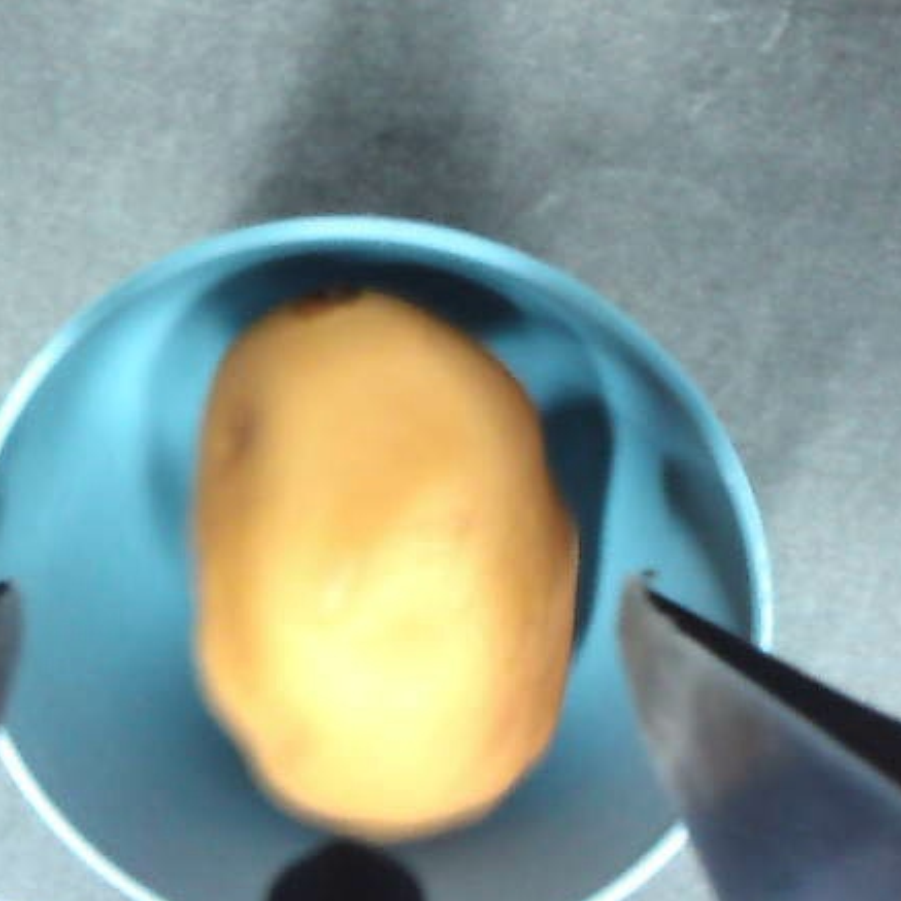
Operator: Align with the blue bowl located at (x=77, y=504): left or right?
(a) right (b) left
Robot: b
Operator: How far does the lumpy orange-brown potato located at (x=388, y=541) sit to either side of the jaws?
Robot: 0.8 centimeters to the right.
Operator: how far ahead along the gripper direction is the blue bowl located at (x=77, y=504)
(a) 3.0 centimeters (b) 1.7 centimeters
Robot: a
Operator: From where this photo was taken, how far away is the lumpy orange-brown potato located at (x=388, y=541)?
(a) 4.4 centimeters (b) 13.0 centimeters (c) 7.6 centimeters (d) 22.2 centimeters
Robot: b
